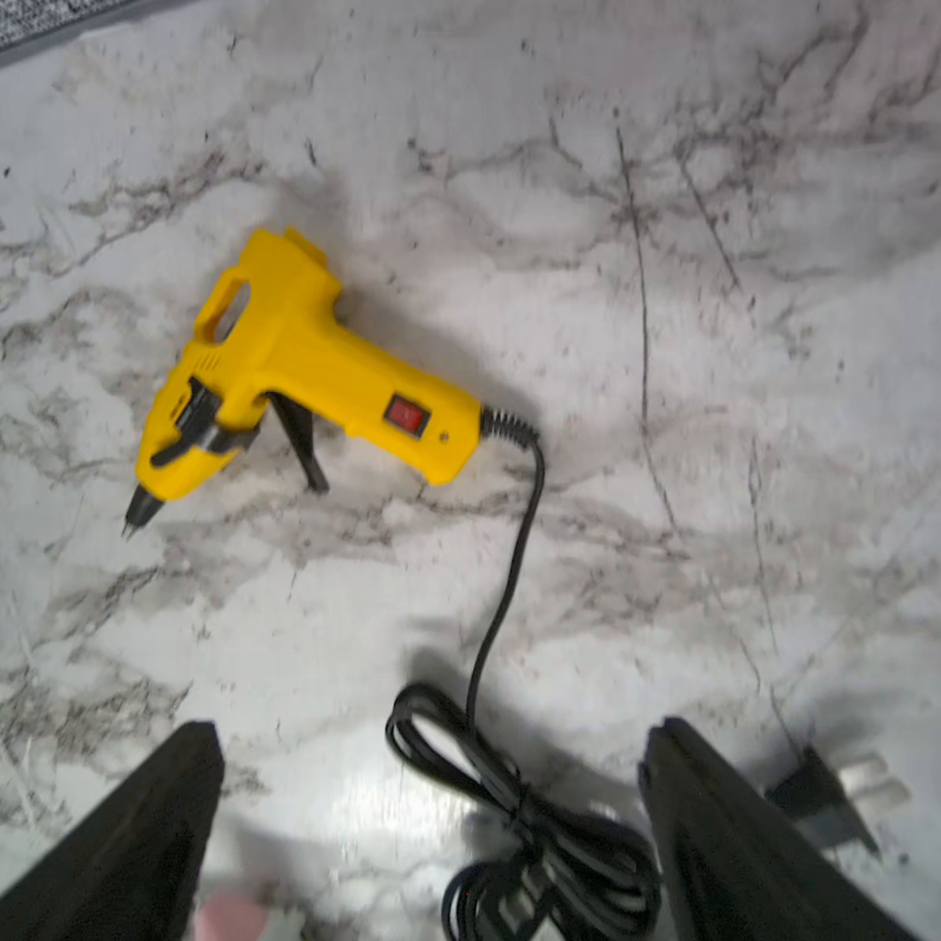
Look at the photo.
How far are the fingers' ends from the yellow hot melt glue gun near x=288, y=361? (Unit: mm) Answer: 133 mm
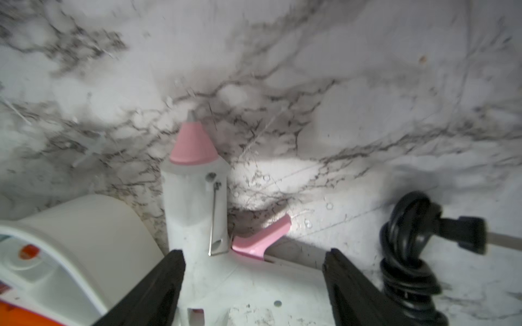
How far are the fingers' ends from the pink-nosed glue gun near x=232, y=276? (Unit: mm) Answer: 50 mm
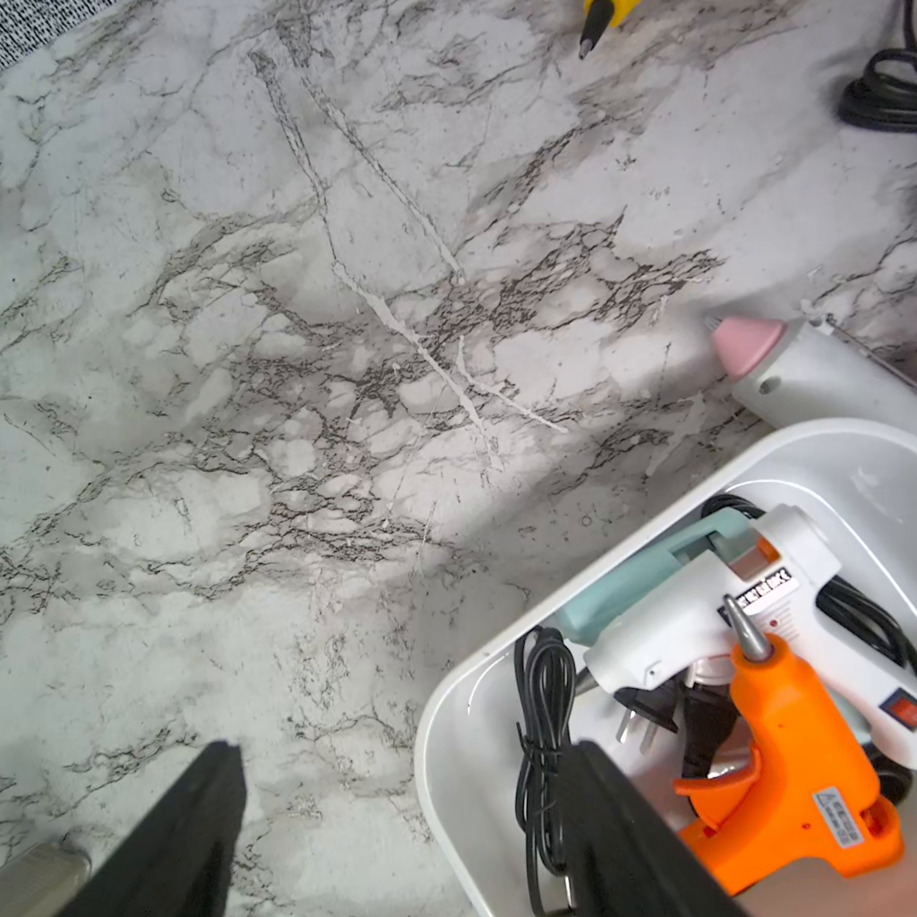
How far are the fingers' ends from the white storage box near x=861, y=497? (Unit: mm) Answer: 244 mm
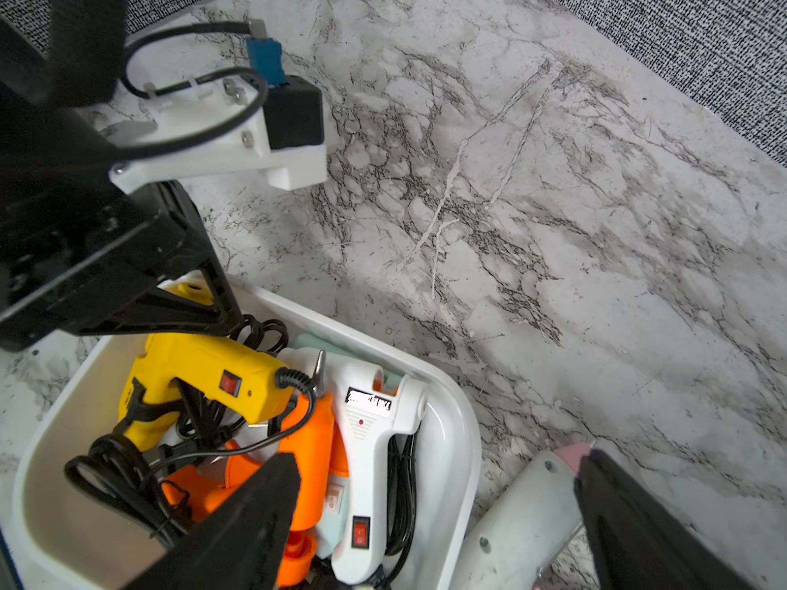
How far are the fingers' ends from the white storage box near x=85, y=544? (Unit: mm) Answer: 237 mm
